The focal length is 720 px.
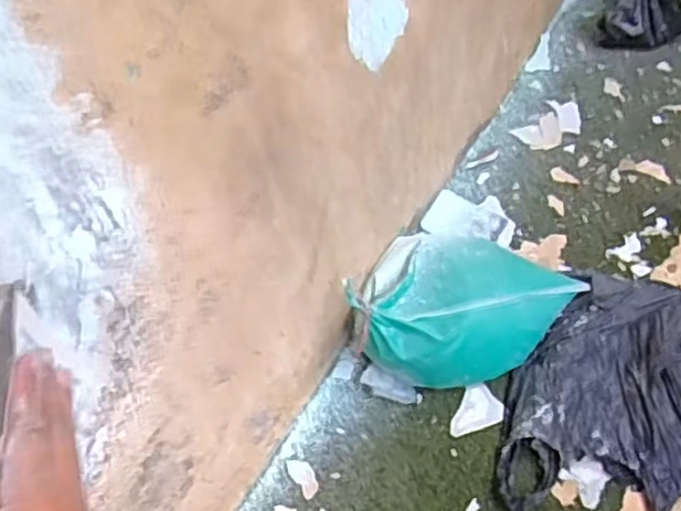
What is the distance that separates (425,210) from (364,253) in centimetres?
18.8

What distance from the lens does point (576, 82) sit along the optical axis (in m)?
1.234

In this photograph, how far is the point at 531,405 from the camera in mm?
843

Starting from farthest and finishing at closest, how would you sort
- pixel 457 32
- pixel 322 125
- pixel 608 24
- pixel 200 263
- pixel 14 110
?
pixel 608 24 > pixel 457 32 > pixel 322 125 > pixel 200 263 > pixel 14 110

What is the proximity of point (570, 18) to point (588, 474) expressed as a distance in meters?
0.896

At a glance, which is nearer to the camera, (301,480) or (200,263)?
(200,263)

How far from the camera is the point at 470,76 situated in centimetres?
103.4

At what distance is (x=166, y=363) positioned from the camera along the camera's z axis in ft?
1.961

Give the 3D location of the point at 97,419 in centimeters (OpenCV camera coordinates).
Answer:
(-17.9, 12.2, 54.8)

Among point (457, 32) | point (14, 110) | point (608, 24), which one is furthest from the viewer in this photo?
point (608, 24)

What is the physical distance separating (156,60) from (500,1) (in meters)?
0.710

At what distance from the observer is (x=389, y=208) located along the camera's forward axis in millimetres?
904

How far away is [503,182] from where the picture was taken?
1.087 metres

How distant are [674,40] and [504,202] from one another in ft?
1.738

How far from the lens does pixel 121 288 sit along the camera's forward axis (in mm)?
526

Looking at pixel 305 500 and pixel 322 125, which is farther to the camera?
pixel 305 500

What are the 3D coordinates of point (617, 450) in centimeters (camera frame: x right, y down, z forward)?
(32.4, 22.9, 81.0)

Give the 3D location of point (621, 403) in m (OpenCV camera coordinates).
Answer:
(0.341, 0.179, 0.840)

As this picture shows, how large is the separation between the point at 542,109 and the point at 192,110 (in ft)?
2.674

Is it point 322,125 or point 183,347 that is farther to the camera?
point 322,125

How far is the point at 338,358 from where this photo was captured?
35.49 inches

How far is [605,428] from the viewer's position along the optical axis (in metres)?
0.824

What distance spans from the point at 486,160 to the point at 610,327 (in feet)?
1.134
